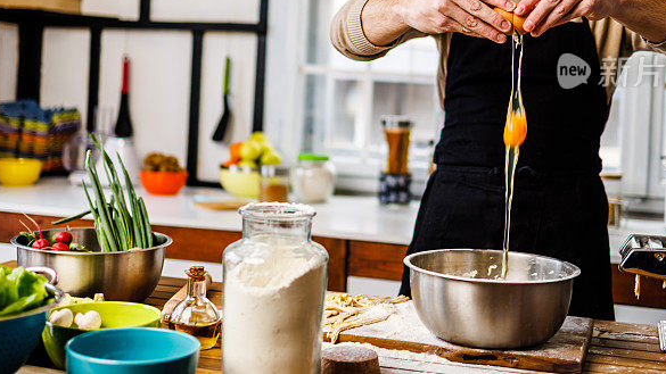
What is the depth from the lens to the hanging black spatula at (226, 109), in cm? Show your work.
Opposite edges: (231, 59), (215, 143)
Actual size across the line of sight: about 34.2 cm
Apparent size = sqrt((231 - 215)^2 + (143 - 59)^2) = 86 px
Focal length: about 880 px
Distance from the camera = focal length * actual size / apparent size = 880 * 34.2 / 86 = 350.0 cm
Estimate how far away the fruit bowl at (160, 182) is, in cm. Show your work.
Opposite edges: (140, 180), (186, 181)
Actual size across the line of sight: about 17.3 cm
Apparent size = sqrt((186 - 140)^2 + (181 - 180)^2) = 46 px
Distance from the camera = focal length * actual size / apparent size = 880 * 17.3 / 46 = 331.0 cm
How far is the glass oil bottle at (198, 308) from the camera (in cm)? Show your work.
Opposite edges: (202, 265), (202, 350)
Actual size across the line of sight: about 12.8 cm
Apparent size = 350 - 265 = 85 px
Distance from the camera = focal length * actual size / apparent size = 880 * 12.8 / 85 = 132.5 cm
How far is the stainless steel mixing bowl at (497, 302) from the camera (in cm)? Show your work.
Opposite edges: (403, 264), (580, 273)
Actual size across the line of sight: about 25.9 cm
Apparent size = sqrt((580 - 403)^2 + (273 - 264)^2) = 177 px
Distance from the camera = focal length * actual size / apparent size = 880 * 25.9 / 177 = 128.8 cm
